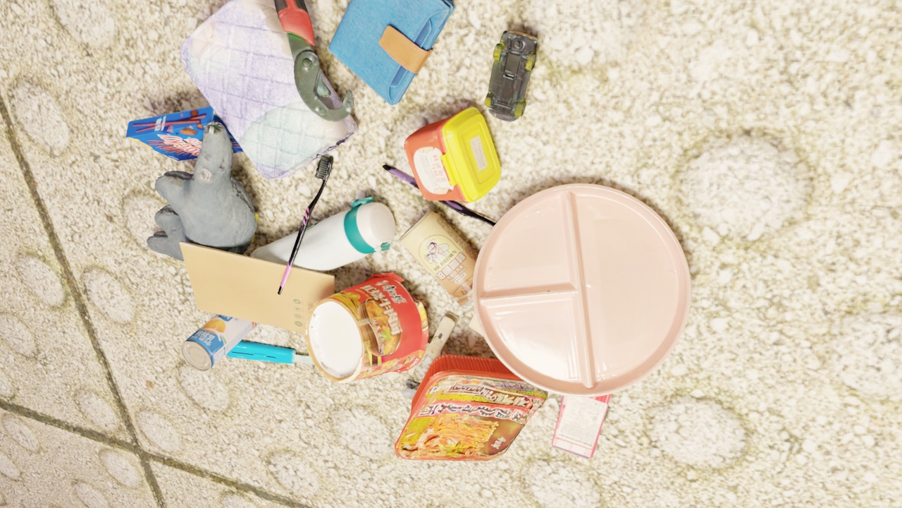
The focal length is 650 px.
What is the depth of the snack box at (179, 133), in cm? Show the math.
Edges: (127, 138), (222, 121)
True size parallel to the image plane ≈ 12.4 cm
Size in pixels = √((222 − 127)² + (138 − 121)²) = 97 px
Depth = focal length × true size / size in pixels = 650 × 12.4 / 97 = 83.1 cm
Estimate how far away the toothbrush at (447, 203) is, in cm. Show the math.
Edges: (382, 165), (493, 225)
True size parallel to the image plane ≈ 15.0 cm
Size in pixels = √((493 − 382)² + (225 − 165)²) = 126 px
Depth = focal length × true size / size in pixels = 650 × 15.0 / 126 = 77.4 cm
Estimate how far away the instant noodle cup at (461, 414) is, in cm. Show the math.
Edges: (412, 399), (546, 399)
True size parallel to the image plane ≈ 17.6 cm
Size in pixels = 546 − 412 = 134 px
Depth = focal length × true size / size in pixels = 650 × 17.6 / 134 = 85.4 cm
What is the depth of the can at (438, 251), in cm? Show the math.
Edges: (405, 232), (470, 298)
True size parallel to the image plane ≈ 11.3 cm
Size in pixels = √((470 − 405)² + (298 − 232)²) = 93 px
Depth = focal length × true size / size in pixels = 650 × 11.3 / 93 = 79.0 cm
